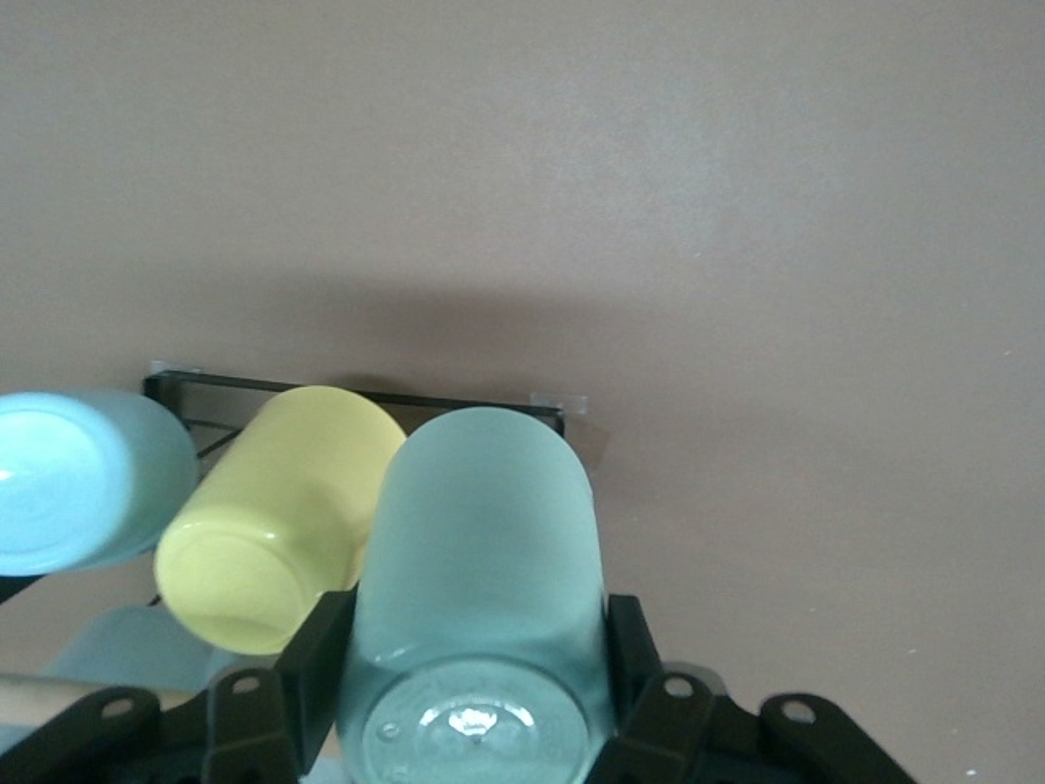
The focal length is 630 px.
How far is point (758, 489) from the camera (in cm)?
35.4
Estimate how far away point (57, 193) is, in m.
0.319
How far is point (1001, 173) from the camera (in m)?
0.308
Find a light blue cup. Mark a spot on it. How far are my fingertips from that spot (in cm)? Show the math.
Where the fingertips would meet: at (484, 624), depth ~ 16.4 cm
Light blue cup: at (477, 678), depth ~ 11.9 cm
Forward = object depth - fingertip depth = 11.9 - 16.4 = -4.5 cm
Right of the fingertips ~ 0.2 cm
Down from the fingertips ~ -0.6 cm
Total distance = sqrt(forward**2 + right**2 + down**2) = sqrt((-4.5)**2 + 0.2**2 + (-0.6)**2) = 4.5 cm
